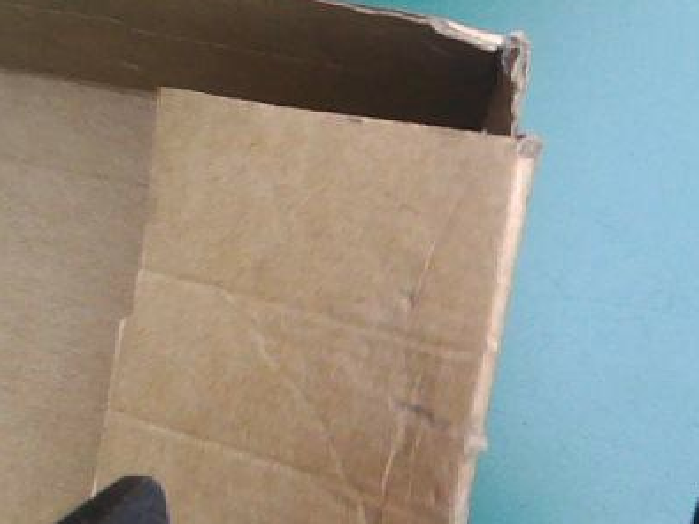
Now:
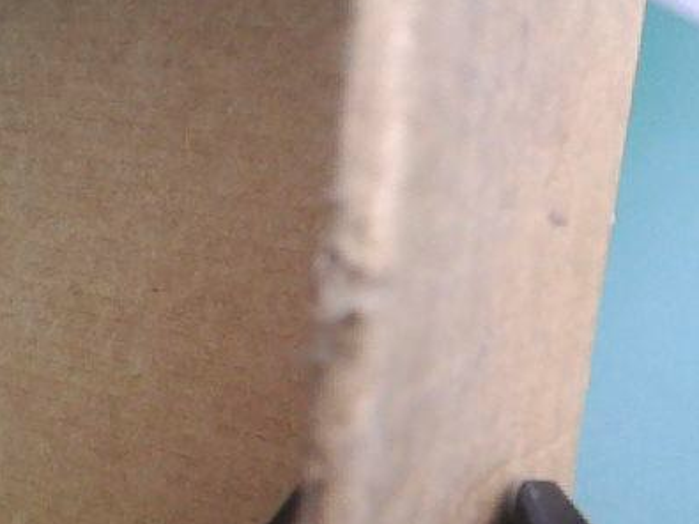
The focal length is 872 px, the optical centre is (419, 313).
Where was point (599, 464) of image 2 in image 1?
[512, 342]
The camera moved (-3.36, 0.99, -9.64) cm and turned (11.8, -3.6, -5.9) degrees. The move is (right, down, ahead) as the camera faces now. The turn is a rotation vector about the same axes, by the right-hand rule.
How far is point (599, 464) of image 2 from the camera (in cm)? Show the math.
In image 1: (512, 342)
Lens distortion: small
Corrected for the turn = (512, 342) rotated by (-11.8, 3.6, 5.9) degrees = (558, 539)
Shift in y = 539 − 464 = 75 px
Pixels from centre = 539 − 313 = 226 px
Depth = (focal length × move down − pixels from centre × move ahead) / shift = (872 × 0.99 − 226 × (-9.64)) / 75 = (863.28 − (-2178.64)) / 75 = 3041.92 / 75 = 40.6 cm
